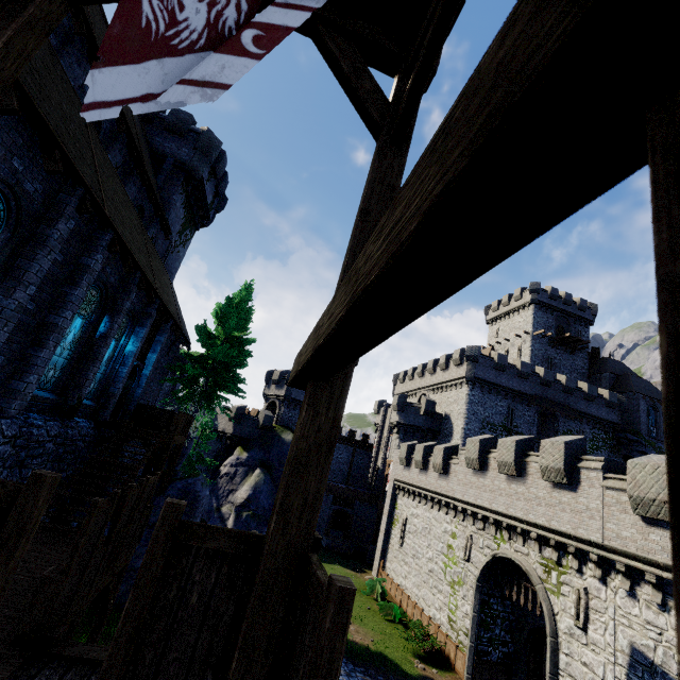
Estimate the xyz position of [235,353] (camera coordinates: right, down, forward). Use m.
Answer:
(-6.55, 0.83, 21.28)

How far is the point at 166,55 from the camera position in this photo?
10.3ft

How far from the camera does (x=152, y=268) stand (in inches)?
620

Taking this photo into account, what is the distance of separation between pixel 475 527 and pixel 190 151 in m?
30.8

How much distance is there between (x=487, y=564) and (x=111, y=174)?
82.1ft

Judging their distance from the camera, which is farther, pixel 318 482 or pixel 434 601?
pixel 434 601

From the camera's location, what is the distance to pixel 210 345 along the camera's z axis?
22.2 m

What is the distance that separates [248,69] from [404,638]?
25340 mm

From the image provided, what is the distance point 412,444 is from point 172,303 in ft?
73.3

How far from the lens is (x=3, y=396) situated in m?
8.87

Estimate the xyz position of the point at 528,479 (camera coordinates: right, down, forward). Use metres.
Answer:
(9.50, 7.04, 17.12)

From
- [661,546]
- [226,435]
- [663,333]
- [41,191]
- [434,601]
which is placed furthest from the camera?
[226,435]

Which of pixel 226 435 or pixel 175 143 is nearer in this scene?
pixel 175 143

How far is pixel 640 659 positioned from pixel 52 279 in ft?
71.4

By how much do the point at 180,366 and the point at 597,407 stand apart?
44.2m

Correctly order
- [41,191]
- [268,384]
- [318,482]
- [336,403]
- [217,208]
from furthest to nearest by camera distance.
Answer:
1. [268,384]
2. [217,208]
3. [41,191]
4. [336,403]
5. [318,482]

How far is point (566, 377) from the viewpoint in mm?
38656

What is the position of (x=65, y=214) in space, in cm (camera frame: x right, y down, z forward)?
(-686, -314, 849)

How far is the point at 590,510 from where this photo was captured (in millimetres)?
13781

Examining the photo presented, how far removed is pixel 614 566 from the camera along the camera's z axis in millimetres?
12820

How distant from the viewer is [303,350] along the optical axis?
299 cm

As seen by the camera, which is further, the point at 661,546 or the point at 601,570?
the point at 601,570

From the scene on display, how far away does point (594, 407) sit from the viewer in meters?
39.2
